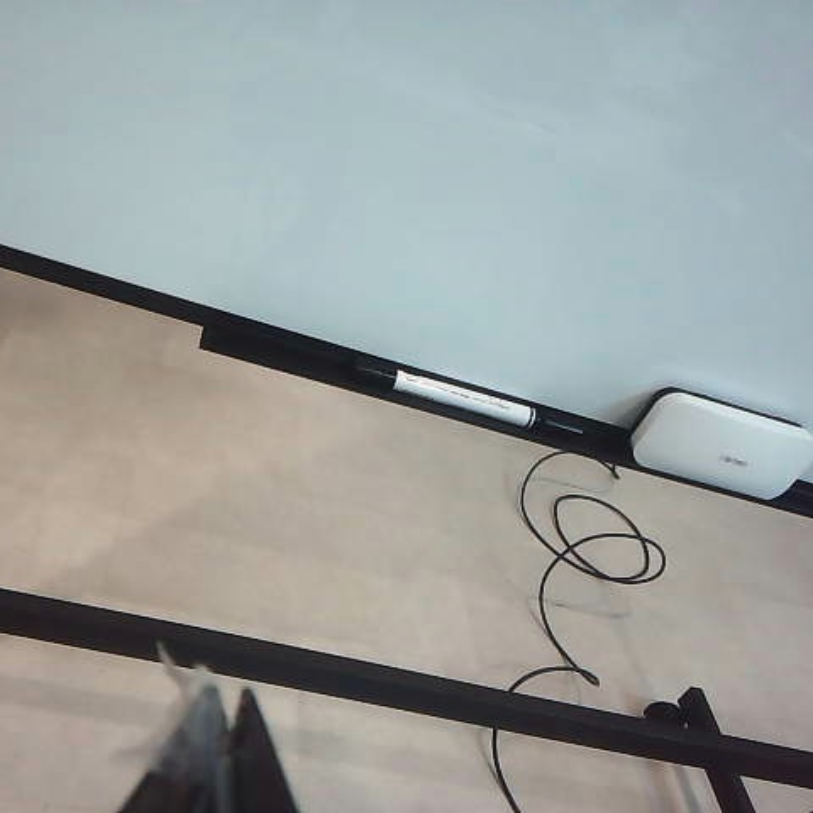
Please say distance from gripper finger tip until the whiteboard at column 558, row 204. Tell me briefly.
Approximately 17.6 inches.

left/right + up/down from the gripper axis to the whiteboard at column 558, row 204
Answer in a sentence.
Go 6.5 inches to the right and 1.6 inches down.

